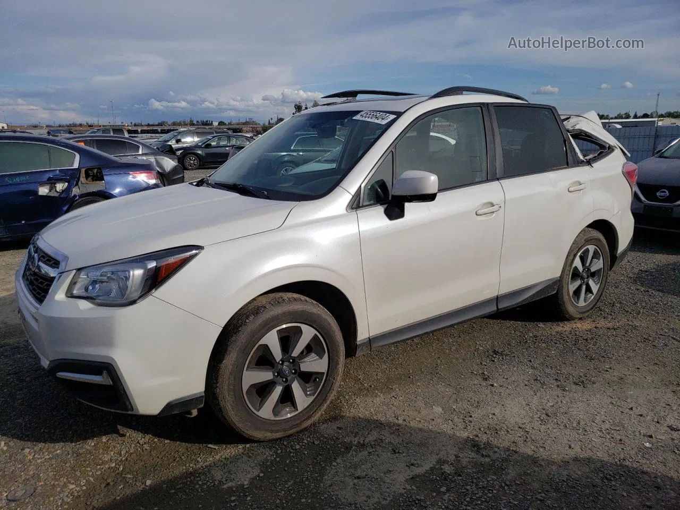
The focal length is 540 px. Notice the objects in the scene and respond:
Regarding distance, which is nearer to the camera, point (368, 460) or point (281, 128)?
point (368, 460)

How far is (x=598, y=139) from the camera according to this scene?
4.72 meters

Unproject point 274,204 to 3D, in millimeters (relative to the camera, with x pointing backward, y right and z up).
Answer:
(-2984, -361, 279)

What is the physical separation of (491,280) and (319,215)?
4.69 feet

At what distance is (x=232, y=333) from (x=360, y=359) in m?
1.50

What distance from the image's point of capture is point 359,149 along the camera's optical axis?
10.9 ft

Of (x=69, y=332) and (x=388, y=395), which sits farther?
(x=388, y=395)

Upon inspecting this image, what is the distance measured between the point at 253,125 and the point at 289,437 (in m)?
57.2

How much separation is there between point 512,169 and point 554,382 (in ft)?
4.89

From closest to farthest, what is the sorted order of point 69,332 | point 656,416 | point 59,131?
point 69,332, point 656,416, point 59,131

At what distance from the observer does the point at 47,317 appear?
2.53 meters

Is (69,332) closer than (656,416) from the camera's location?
Yes

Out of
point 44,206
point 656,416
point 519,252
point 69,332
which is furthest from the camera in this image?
point 44,206

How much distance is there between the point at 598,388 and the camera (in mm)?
3461

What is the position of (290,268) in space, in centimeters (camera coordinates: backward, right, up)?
(-275, -25, -7)

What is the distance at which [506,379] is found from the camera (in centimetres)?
358

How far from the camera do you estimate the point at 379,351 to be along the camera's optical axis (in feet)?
13.2

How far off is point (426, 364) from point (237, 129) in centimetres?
4778

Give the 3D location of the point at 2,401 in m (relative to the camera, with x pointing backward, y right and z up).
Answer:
(-3.30, -2.07, -0.90)

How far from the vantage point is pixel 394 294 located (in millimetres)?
3189

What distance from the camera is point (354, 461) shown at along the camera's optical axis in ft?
8.95

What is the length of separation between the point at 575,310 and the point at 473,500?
2.51 meters

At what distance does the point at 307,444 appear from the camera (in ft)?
9.46
